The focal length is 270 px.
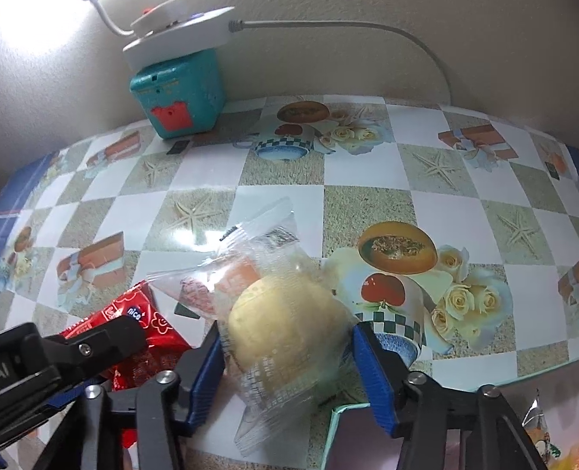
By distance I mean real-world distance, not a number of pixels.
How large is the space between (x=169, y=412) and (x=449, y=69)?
37.1 centimetres

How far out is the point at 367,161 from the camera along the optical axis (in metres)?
0.209

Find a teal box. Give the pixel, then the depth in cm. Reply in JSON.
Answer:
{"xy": [177, 102], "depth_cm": 22.1}

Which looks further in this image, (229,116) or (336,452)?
(229,116)

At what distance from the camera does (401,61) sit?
232mm

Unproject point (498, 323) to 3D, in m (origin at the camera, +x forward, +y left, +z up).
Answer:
(0.123, -0.134, -0.053)

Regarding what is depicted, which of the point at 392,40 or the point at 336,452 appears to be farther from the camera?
the point at 392,40

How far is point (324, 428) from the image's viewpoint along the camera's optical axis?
4.24 inches

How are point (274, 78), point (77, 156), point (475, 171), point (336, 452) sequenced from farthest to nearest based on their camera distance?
point (77, 156), point (274, 78), point (475, 171), point (336, 452)

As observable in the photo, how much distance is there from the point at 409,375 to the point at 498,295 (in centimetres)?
11.8

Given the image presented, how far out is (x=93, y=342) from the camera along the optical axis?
3.09 inches

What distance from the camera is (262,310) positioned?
106mm

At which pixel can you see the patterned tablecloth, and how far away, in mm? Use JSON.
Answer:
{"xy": [283, 177], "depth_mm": 207}

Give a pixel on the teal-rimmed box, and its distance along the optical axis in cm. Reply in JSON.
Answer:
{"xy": [333, 435], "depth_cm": 8.3}

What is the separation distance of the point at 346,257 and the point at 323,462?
0.117 m

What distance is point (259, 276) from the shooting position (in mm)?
114

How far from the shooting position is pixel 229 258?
0.405ft

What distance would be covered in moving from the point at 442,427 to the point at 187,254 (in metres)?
0.174

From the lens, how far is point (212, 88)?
9.50 inches

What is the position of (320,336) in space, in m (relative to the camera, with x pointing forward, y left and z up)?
(0.105, -0.013, -0.043)
